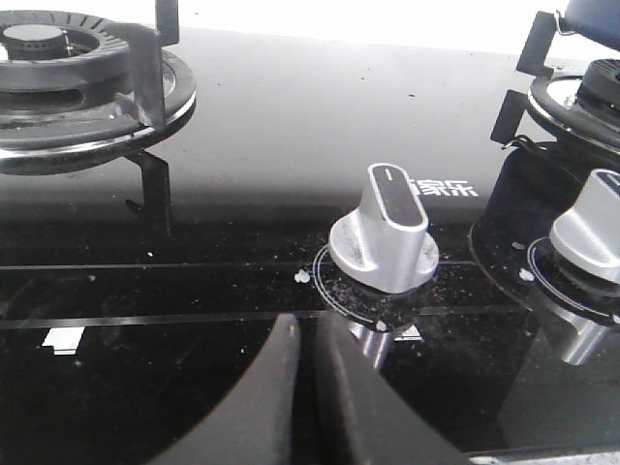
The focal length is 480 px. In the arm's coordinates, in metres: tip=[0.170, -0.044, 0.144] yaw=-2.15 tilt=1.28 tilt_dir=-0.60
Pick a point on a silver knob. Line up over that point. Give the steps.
Silver knob: at (385, 233)
Going straight down, the gripper lands at: (294, 430)
Error right in the image ≈ 0.027 m
Error up in the image ≈ 0.054 m
Image right, in the arm's axes = (cos(yaw), sin(yaw)) = (cos(-2.15), sin(-2.15)) = (-0.547, -0.837)
Image up, in the arm's axes = (-sin(yaw), cos(yaw)) = (0.837, -0.547)
Move = error right * image right + error up * image up = 0.027 * (-0.547, -0.837) + 0.054 * (0.837, -0.547) = (0.030, -0.052) m
New position = tip + move = (0.170, -0.044) + (0.030, -0.052) = (0.200, -0.096) m
Length of the move = sqrt(0.030^2 + (-0.052)^2) = 0.060 m
Already lined up (within 0.02 m)? 0.060 >= 0.02, so no
